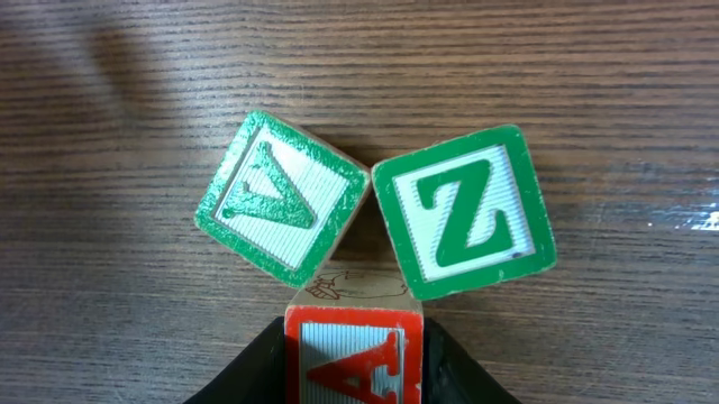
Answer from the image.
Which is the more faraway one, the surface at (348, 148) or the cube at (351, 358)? the surface at (348, 148)
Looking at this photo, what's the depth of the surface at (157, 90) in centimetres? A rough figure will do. roughly 11 cm
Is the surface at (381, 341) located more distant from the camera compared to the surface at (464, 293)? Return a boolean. false
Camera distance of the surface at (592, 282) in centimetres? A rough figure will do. roughly 10 cm
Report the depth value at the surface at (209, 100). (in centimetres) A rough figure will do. roughly 11 cm
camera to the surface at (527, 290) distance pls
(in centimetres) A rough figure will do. roughly 10 cm
